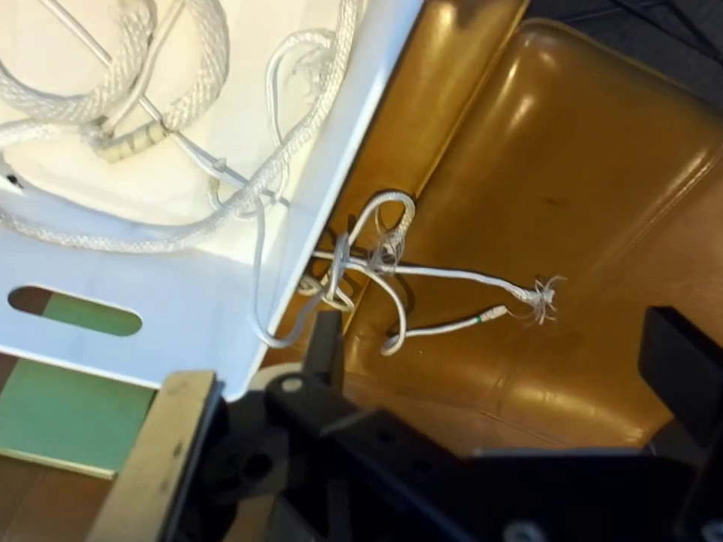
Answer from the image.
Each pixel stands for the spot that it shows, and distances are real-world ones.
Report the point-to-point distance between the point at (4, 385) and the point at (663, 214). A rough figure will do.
0.58 metres

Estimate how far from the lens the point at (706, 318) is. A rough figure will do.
0.57 metres

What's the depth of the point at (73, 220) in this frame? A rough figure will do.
0.51 metres

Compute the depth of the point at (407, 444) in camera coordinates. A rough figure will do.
0.09 metres

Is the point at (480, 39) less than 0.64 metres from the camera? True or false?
true

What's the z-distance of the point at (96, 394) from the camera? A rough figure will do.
0.47 metres

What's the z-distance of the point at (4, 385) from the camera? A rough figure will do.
0.45 metres

